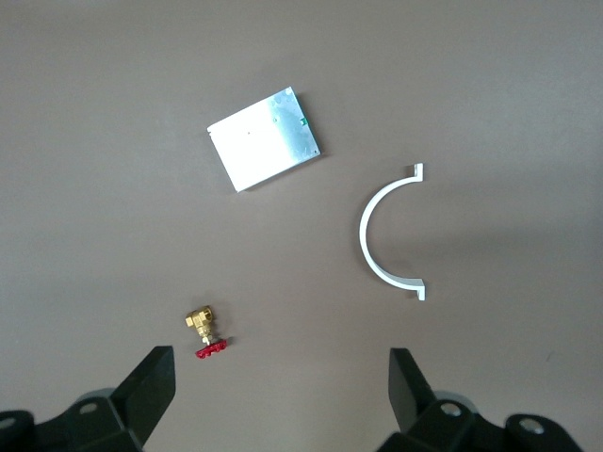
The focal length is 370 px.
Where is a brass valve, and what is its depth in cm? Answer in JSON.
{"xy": [203, 325], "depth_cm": 57.5}
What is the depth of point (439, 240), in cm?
54.5
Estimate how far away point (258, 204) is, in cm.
55.8
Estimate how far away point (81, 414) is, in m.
0.102
